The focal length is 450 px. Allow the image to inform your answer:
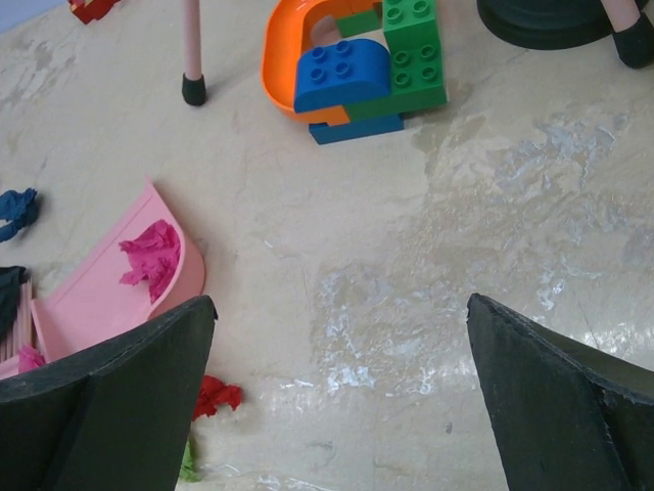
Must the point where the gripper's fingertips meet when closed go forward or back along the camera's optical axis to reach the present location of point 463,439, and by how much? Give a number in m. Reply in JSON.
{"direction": "forward", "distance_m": 0.080}

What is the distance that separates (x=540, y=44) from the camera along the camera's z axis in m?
0.28

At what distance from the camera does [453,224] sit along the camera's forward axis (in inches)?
10.60

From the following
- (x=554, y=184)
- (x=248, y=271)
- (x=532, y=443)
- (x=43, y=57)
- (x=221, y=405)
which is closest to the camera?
(x=532, y=443)

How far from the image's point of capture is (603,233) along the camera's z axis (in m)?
0.23

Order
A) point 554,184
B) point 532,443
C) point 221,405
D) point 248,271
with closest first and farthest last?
point 532,443 < point 554,184 < point 221,405 < point 248,271

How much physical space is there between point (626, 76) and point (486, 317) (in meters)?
0.23

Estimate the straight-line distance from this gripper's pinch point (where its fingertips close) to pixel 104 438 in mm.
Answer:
80

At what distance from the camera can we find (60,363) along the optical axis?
91 millimetres

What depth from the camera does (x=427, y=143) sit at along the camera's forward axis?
0.29 m

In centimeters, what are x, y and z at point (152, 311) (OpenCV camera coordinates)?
(-11.4, 4.3, 29.4)

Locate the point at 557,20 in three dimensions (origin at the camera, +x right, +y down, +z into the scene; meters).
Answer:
(0.145, -0.141, 0.274)

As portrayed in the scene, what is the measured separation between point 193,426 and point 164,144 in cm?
23.5

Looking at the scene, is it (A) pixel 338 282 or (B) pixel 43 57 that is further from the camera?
(B) pixel 43 57

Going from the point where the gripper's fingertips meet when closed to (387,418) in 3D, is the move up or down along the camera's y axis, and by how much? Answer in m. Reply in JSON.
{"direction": "down", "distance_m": 0.069}

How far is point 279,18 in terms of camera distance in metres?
0.33

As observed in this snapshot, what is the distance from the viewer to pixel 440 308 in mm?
255

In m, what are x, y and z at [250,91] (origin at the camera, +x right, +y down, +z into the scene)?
(-0.063, -0.128, 0.372)

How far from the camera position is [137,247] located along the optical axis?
13.31 inches

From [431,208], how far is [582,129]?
0.10 meters

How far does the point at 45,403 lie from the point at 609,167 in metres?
0.28

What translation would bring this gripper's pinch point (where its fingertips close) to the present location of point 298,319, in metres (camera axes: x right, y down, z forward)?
(-0.021, 0.019, 0.138)

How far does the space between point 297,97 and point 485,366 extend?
209 millimetres

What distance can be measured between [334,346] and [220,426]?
91mm

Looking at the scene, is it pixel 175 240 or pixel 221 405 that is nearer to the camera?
pixel 221 405

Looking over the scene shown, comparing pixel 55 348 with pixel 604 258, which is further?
pixel 55 348

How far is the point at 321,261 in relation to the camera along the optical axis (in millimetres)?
294
